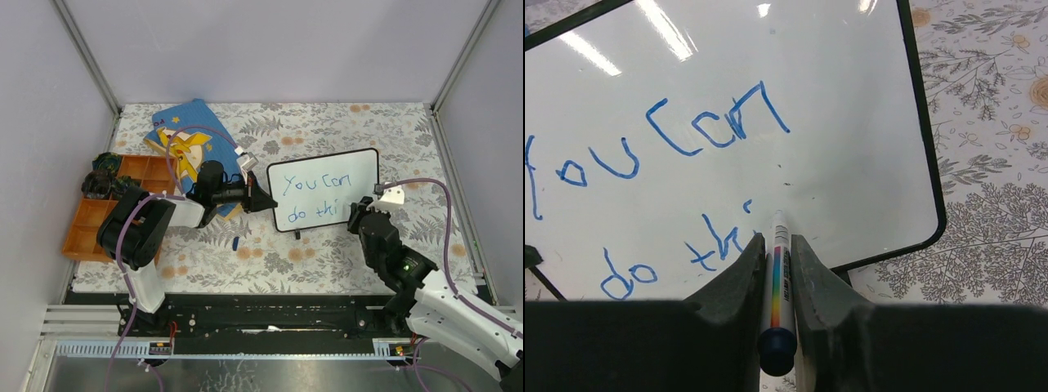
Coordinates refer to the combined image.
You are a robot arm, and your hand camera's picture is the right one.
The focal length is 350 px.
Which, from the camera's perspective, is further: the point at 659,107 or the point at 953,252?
the point at 953,252

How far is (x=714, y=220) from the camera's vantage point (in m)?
0.247

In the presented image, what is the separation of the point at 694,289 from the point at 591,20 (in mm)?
192

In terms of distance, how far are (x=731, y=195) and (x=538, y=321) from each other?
20.7 centimetres

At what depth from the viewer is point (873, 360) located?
33 millimetres

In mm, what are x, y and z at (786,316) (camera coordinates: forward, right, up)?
(94, 0, -32)

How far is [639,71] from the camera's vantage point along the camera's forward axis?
0.641ft

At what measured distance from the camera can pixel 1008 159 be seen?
305 mm

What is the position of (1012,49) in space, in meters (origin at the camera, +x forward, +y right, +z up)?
(0.351, 0.224, 0.145)

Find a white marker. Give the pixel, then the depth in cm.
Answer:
[778, 269], 12.0 cm

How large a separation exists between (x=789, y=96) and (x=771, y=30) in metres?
0.037

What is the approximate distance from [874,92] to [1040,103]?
0.215m

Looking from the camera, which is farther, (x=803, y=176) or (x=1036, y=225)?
(x=1036, y=225)

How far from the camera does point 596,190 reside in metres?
0.233

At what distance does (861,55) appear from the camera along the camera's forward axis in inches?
7.64

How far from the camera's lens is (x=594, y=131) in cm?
21.2

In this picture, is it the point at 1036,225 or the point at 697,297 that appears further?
the point at 1036,225

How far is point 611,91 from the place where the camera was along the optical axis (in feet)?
0.658
